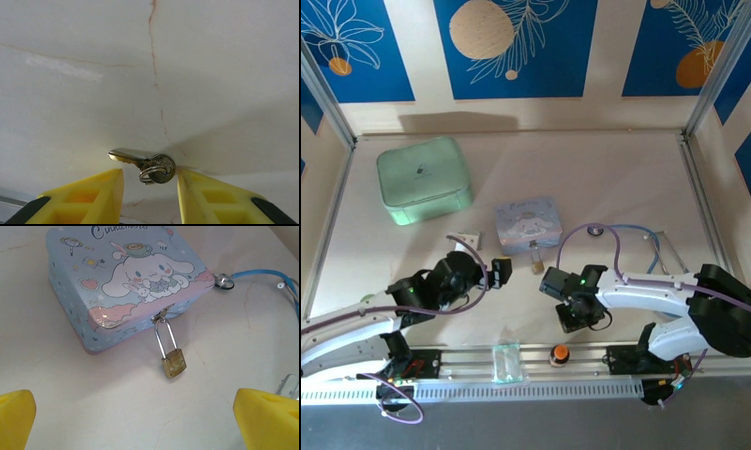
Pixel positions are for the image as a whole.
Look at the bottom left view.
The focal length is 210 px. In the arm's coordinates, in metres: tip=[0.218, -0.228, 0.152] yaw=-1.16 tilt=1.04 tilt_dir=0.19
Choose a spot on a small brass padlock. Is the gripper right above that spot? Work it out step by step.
Small brass padlock: pixel (173, 362)
Spot straight below the gripper: (86, 427)
Offset right in the picture ≈ 0.093 m
Offset up in the picture ≈ 0.072 m
Picture right, in the arm's axes = (cos(yaw), sin(yaw)) = (cos(-1.16), sin(-1.16)) = (0.399, -0.917)
Picture up, in the arm's axes = (-sin(yaw), cos(yaw)) = (0.917, 0.399)
Move = offset right * picture right + offset up * picture up = 0.093 * (0.399, -0.917) + 0.072 * (0.917, 0.399) = (0.103, -0.057) m
New position = tip + move = (0.218, -0.228) + (0.103, -0.057) = (0.321, -0.285) m
Distance to move = sqrt(0.103^2 + (-0.057)^2) = 0.118 m
Lined up (within 0.02 m)? 0.118 >= 0.02, so no
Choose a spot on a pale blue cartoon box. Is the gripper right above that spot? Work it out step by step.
Pale blue cartoon box: pixel (125, 275)
Spot straight below the gripper: (86, 427)
Offset right in the picture ≈ 0.015 m
Offset up in the picture ≈ 0.136 m
Picture right, in the arm's axes = (cos(yaw), sin(yaw)) = (cos(-1.16), sin(-1.16)) = (0.399, -0.917)
Picture up, in the arm's axes = (-sin(yaw), cos(yaw)) = (0.917, 0.399)
Move = offset right * picture right + offset up * picture up = 0.015 * (0.399, -0.917) + 0.136 * (0.917, 0.399) = (0.131, 0.041) m
New position = tip + move = (0.218, -0.228) + (0.131, 0.041) = (0.349, -0.187) m
Distance to move = sqrt(0.131^2 + 0.041^2) = 0.137 m
Lined up (within 0.02 m)? 0.137 >= 0.02, so no
